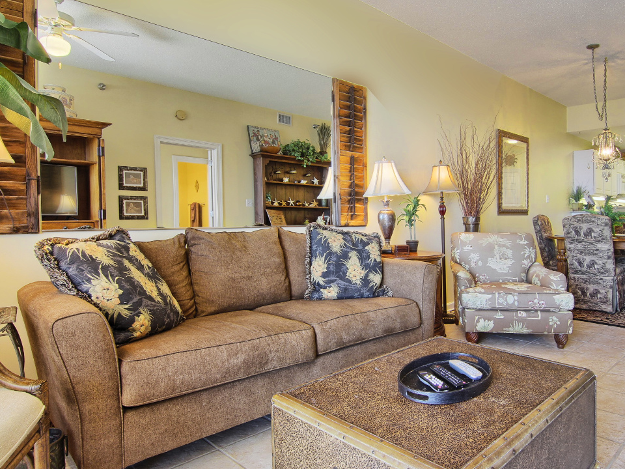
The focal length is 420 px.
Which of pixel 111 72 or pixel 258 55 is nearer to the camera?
pixel 111 72

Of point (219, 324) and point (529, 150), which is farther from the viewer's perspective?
point (529, 150)

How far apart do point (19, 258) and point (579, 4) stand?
433 centimetres

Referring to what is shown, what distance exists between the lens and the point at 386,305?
236 centimetres

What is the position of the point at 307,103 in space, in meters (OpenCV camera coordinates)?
(-0.03, -0.97, 3.14)

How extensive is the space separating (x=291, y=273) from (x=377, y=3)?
7.87 feet

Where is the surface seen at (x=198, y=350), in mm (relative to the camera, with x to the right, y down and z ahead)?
(-433, 444, 1658)

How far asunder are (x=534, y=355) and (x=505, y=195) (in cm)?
280

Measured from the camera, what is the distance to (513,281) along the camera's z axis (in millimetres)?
3270

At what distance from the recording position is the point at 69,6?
218cm

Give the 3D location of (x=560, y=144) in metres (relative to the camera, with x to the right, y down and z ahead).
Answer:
(3.91, -1.41, 6.30)

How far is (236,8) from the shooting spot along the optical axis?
2.71 meters

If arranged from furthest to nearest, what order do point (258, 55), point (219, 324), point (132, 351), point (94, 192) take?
1. point (258, 55)
2. point (94, 192)
3. point (219, 324)
4. point (132, 351)

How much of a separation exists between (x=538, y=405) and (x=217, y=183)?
214 centimetres

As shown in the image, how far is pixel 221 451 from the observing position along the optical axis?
5.96ft

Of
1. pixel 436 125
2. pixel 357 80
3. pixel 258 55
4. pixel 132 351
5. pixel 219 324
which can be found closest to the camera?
pixel 132 351

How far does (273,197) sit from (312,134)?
2.02ft

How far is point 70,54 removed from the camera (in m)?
2.21

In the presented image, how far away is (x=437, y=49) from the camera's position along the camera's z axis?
4164 millimetres

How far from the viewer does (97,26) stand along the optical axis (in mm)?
2256

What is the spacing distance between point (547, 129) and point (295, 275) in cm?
518

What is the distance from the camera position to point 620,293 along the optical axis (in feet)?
13.1

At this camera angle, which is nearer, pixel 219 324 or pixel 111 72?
pixel 219 324
